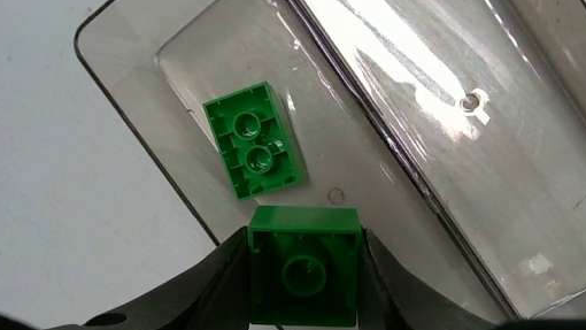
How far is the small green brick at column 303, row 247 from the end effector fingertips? Estimated at 1.3 cm.
